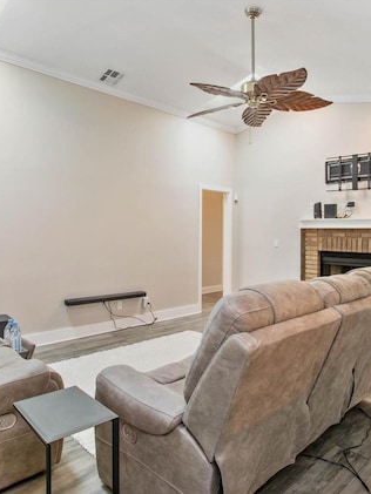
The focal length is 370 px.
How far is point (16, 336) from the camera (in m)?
3.150
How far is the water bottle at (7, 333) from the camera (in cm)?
323.4
